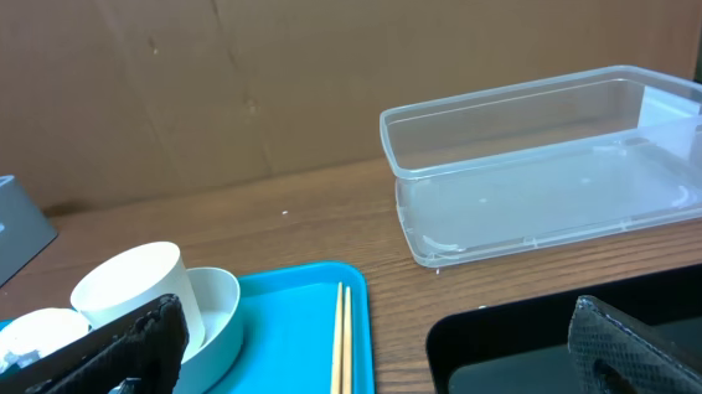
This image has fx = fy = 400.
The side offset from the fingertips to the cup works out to 17.7cm to the left.
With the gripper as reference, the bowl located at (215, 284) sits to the left.
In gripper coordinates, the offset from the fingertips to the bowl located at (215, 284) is 14.3cm to the left, 16.8cm down and 20.6cm forward.
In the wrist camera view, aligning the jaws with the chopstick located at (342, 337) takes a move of 2.7cm to the left and 18.4cm down.
